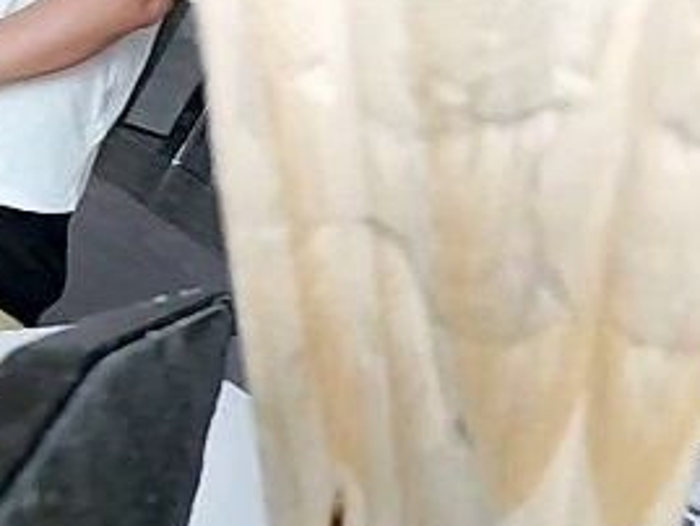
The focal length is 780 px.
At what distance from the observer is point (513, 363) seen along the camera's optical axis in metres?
0.07

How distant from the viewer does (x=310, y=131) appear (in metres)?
0.07

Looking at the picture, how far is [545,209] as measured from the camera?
2.64 inches

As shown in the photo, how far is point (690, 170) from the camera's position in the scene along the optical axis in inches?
2.56

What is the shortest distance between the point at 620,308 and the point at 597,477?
19 mm

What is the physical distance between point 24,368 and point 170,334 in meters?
0.01

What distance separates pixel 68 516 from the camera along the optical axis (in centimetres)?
6.7

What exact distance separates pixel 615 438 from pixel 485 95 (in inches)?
1.44

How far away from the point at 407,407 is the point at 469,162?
0.03 metres

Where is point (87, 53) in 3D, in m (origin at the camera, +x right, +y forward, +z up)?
(-0.310, 1.032, 0.251)

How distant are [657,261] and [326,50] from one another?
0.03 meters

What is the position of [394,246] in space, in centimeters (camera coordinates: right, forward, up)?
(0.4, 7.1, 0.2)

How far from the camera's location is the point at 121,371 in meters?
0.08

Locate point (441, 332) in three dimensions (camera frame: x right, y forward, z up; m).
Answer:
(0.008, 0.072, -0.006)

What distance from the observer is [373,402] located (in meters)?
0.08

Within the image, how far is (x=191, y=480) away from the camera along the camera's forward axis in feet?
0.30

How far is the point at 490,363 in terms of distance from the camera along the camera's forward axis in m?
0.07
